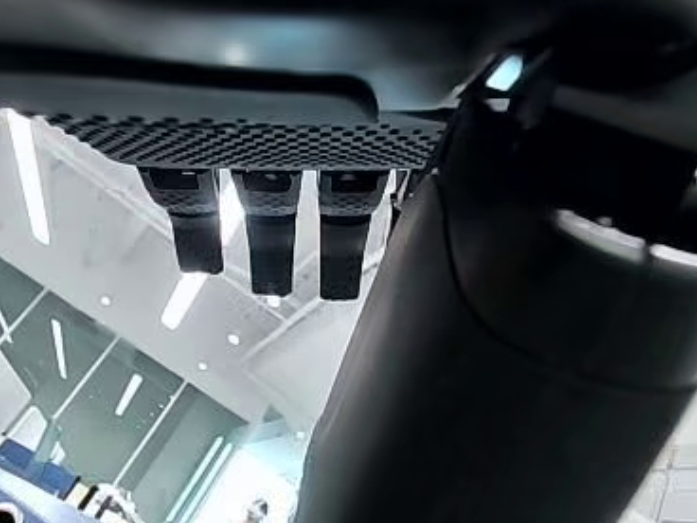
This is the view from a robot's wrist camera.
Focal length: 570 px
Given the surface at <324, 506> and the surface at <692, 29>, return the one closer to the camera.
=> The surface at <692, 29>
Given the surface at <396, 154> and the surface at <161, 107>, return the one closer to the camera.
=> The surface at <161, 107>
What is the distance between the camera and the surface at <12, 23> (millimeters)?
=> Approx. 49 mm
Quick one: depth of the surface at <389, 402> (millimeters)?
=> Approx. 61 mm
